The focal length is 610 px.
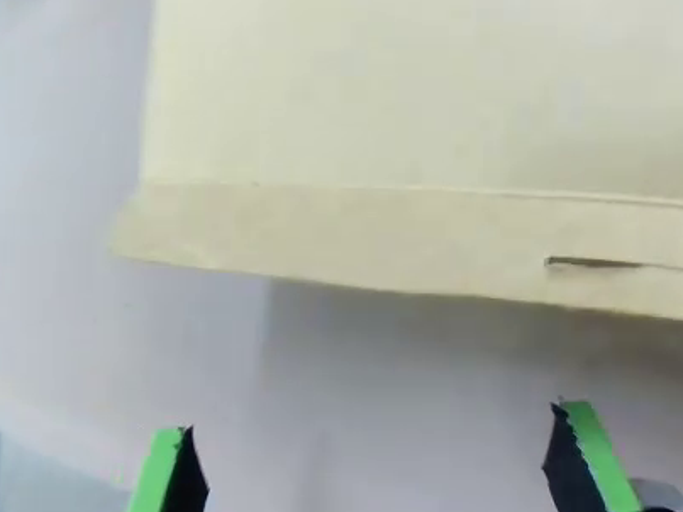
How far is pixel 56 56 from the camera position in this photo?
32.1 centimetres

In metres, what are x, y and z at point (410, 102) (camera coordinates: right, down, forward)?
(0.014, -0.031, 0.120)

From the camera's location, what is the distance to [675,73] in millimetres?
97

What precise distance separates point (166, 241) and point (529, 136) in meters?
0.082

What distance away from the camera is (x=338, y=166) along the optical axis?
0.414 feet

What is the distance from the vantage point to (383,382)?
20.1 centimetres

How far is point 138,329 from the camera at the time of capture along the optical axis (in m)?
0.251

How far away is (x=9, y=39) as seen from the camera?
351 millimetres

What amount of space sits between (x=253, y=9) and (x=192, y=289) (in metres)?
0.131

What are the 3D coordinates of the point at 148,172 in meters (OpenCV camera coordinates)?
(-0.050, -0.022, 0.152)

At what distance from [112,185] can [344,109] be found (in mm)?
188

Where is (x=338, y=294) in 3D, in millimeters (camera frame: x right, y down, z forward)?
(-1, 13, 214)

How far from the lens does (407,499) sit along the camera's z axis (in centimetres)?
19.0

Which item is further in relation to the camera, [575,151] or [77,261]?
[77,261]

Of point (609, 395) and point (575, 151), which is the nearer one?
point (575, 151)

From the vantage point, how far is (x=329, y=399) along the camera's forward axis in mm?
208

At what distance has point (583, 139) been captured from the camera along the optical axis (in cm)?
10.5

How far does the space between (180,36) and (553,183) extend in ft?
0.332

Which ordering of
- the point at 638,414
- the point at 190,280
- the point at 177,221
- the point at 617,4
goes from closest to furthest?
the point at 617,4 → the point at 177,221 → the point at 638,414 → the point at 190,280

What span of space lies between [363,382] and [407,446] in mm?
27

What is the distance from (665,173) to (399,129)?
52 millimetres

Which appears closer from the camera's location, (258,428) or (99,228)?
(258,428)

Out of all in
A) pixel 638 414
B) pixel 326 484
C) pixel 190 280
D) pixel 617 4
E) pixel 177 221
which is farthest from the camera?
pixel 190 280
